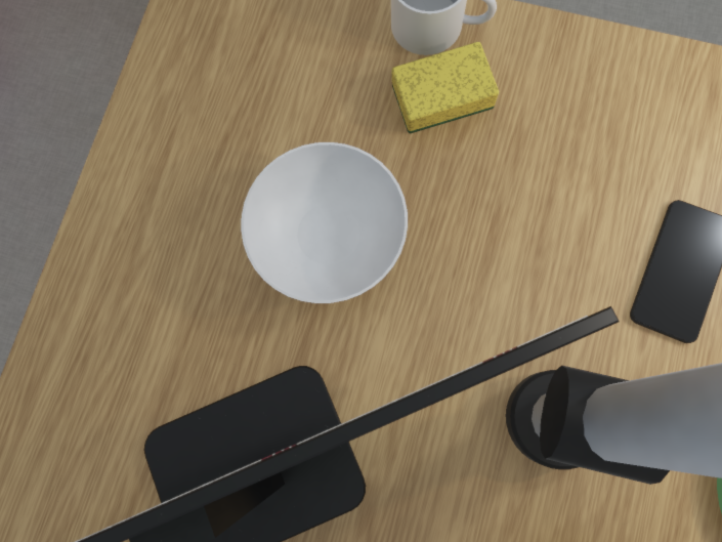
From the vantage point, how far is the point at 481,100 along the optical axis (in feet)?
2.37

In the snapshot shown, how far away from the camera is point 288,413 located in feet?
2.23

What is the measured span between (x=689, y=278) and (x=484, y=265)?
229 millimetres

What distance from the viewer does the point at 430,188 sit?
0.74 meters

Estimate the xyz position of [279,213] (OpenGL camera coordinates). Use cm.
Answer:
(-9.9, 6.9, -72.5)

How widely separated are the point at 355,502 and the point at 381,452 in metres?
0.06

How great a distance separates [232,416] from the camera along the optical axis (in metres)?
0.68

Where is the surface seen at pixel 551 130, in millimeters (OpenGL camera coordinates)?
(234, 172, -745)

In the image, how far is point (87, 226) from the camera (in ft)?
2.46

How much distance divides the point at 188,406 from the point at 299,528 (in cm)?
18.7

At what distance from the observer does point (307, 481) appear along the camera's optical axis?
662 mm

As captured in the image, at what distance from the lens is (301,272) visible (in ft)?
2.34

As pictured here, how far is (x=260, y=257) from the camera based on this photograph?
2.269 ft

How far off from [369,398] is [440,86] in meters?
0.38

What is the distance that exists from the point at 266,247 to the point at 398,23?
0.32 metres

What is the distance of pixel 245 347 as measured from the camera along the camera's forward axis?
707mm

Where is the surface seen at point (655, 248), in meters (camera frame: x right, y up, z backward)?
(0.340, 0.026, -0.700)

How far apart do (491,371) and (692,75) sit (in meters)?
0.66
